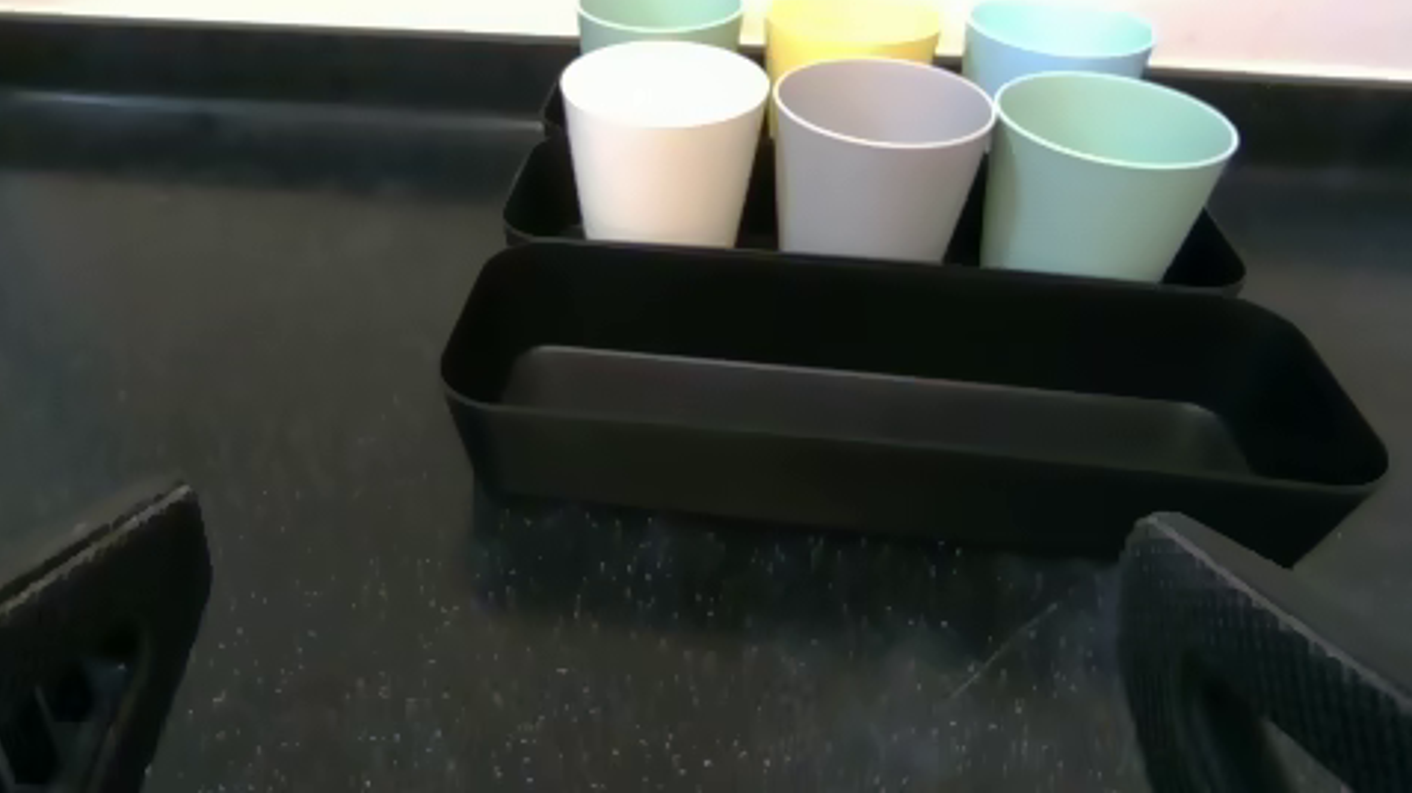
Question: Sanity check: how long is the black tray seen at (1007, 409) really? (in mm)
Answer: Looks like 258mm.

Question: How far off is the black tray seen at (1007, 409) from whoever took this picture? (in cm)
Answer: About 32.8cm.

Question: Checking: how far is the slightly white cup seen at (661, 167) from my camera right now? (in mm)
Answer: Looks like 334mm.

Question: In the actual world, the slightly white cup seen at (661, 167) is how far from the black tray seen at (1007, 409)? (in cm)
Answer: I'd say 14.5cm.

